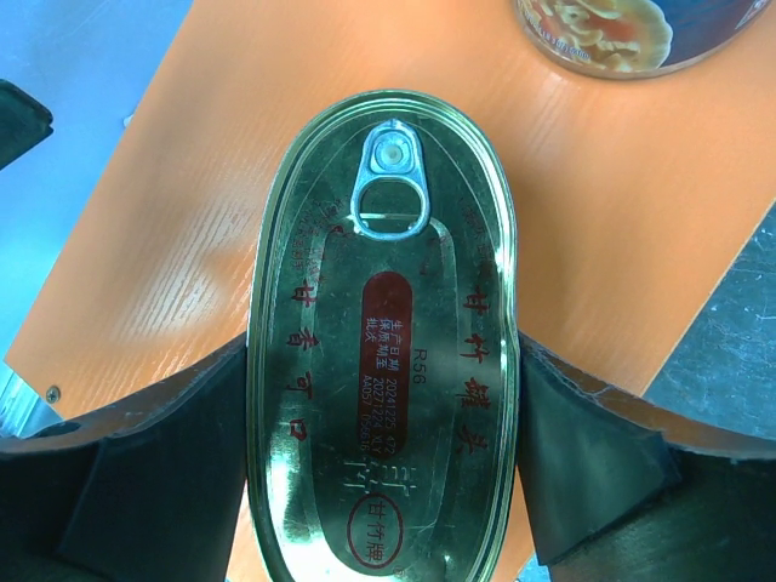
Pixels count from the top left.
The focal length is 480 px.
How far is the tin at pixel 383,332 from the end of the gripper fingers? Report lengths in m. 0.029 m
